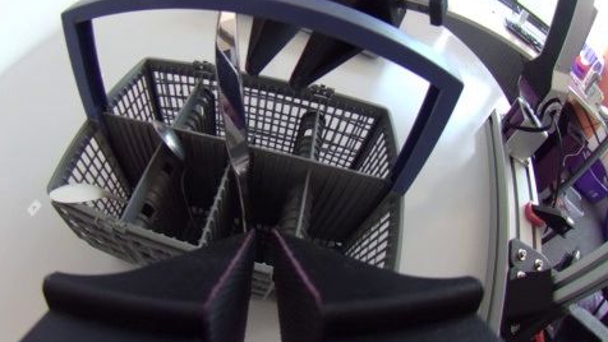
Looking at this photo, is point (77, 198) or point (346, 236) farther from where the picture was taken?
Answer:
point (346, 236)
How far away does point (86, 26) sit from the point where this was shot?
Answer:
11.6 cm
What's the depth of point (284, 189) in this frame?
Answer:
22.3 cm
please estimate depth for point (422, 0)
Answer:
14.6 cm
